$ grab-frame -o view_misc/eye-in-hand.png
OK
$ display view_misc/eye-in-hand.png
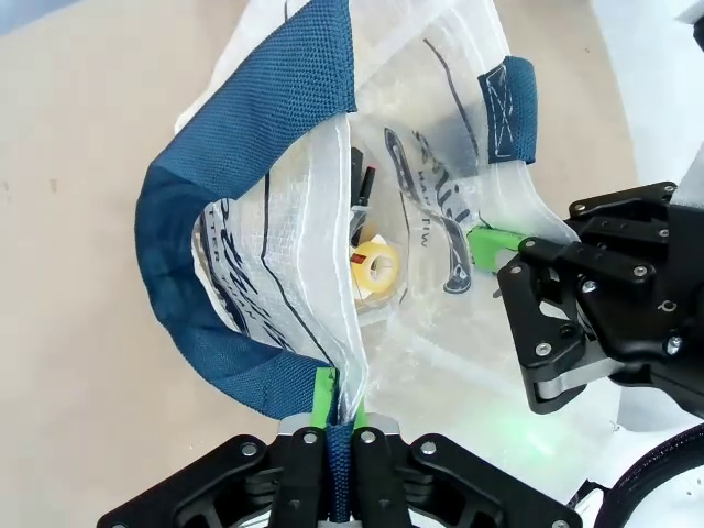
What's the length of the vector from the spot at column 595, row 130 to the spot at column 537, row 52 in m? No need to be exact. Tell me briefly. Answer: Roughly 0.16 metres in a straight line.
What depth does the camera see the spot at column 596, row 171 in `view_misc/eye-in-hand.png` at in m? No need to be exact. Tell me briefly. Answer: 0.54 metres.
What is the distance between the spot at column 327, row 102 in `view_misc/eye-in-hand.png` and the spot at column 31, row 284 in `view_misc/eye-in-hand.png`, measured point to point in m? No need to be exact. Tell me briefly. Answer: It's about 0.37 metres.
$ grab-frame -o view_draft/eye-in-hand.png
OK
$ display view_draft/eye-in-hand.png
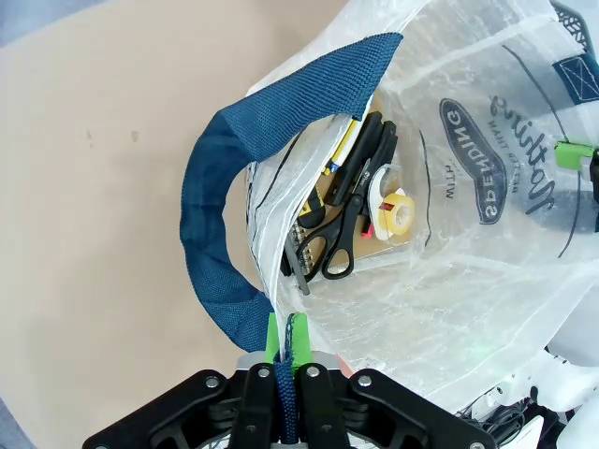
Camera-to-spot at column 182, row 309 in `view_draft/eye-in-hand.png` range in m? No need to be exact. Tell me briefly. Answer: It's 0.38 metres away.
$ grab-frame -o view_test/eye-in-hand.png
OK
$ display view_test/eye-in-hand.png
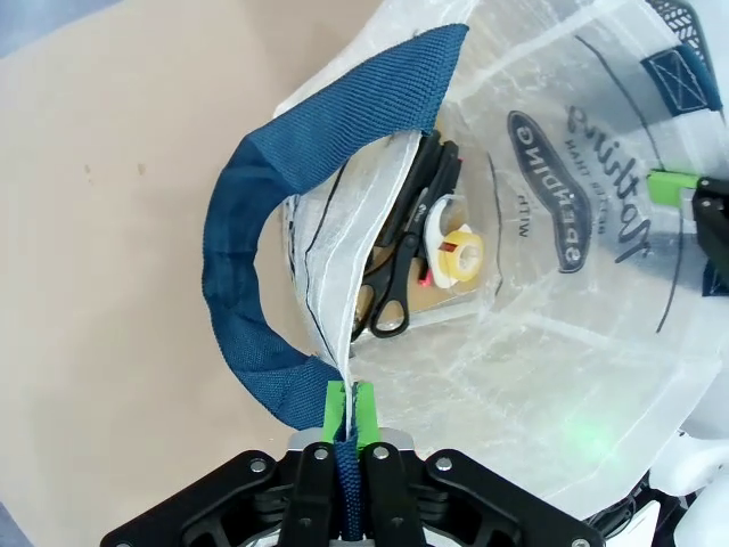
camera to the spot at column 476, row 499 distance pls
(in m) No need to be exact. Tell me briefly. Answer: I'd say 0.09 metres.
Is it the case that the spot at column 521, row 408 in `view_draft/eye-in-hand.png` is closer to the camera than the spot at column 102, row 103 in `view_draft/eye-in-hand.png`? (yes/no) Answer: no
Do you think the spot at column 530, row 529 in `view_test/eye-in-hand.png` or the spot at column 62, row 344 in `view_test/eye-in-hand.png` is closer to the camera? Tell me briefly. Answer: That's the spot at column 530, row 529 in `view_test/eye-in-hand.png`.
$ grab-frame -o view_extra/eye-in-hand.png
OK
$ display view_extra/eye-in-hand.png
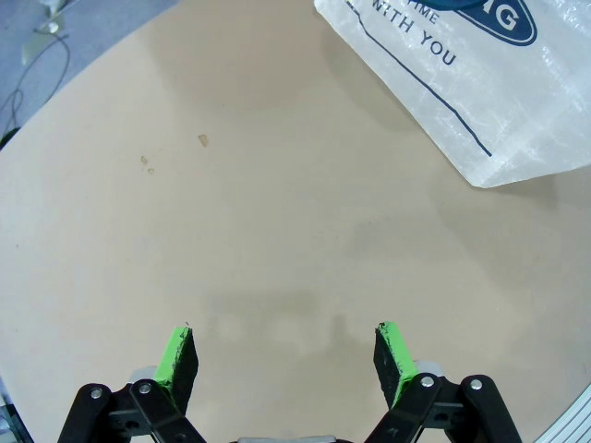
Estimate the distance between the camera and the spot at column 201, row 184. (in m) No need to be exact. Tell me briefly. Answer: 0.27 metres, roughly.
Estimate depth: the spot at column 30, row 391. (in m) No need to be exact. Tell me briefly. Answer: The depth is 0.25 metres.
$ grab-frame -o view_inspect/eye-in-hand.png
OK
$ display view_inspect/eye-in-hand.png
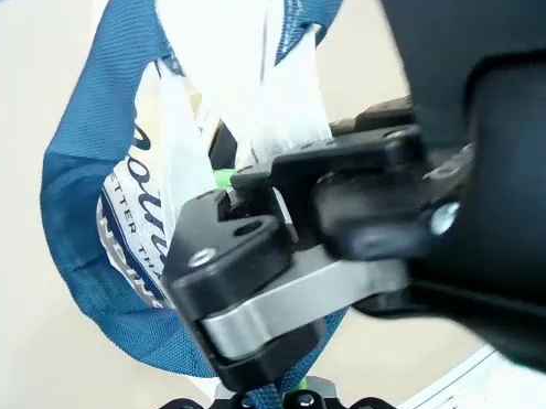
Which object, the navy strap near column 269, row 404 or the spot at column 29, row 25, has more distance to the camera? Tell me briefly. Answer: Looks like the spot at column 29, row 25.
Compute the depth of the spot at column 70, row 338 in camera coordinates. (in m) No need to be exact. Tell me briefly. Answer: The depth is 0.34 metres.
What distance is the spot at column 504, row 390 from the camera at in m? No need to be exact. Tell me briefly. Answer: 0.59 metres or so.
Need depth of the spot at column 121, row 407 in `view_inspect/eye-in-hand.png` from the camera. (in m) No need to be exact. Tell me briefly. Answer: I'd say 0.35 metres.
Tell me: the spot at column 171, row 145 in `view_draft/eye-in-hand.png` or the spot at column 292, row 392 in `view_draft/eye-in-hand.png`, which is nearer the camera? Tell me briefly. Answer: That would be the spot at column 292, row 392 in `view_draft/eye-in-hand.png`.
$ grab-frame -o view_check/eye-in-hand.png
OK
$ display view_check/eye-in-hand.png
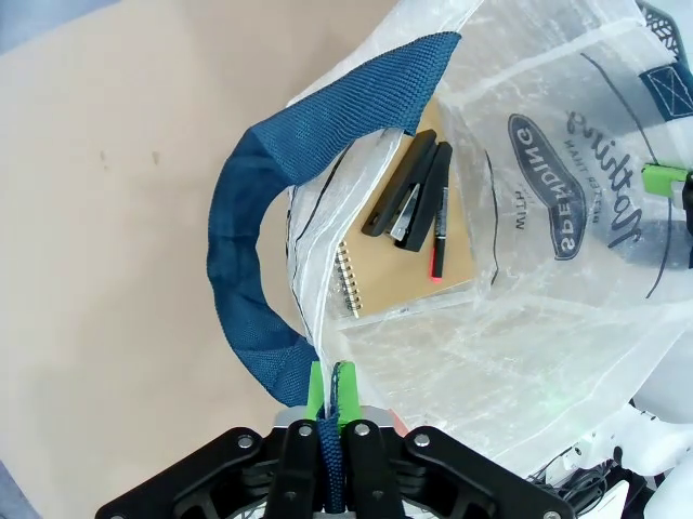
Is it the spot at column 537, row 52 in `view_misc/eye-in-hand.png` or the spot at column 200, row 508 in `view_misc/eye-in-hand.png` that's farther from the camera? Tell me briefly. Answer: That's the spot at column 537, row 52 in `view_misc/eye-in-hand.png`.
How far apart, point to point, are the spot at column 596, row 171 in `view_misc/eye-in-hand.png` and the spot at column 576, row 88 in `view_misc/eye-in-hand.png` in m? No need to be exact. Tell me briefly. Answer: Roughly 0.14 metres in a straight line.
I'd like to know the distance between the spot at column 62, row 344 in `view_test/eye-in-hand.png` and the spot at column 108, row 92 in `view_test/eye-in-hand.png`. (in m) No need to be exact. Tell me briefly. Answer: That's roughly 0.25 metres.
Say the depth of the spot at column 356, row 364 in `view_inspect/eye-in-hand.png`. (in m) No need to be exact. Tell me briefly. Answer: Close to 0.41 metres.
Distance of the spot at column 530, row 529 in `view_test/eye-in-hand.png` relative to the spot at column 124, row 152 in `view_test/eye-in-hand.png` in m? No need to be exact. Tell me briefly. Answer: I get 0.41 metres.
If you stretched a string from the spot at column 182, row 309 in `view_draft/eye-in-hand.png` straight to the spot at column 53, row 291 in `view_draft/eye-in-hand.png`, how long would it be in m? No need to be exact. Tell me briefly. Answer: ~0.17 metres
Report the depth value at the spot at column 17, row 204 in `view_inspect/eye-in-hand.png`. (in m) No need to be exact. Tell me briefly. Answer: Estimated at 0.33 metres.
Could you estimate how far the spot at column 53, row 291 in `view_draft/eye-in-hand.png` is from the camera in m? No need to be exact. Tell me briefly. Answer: Around 0.33 metres.
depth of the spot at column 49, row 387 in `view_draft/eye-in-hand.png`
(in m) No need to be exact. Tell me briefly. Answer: 0.34 metres from the camera.
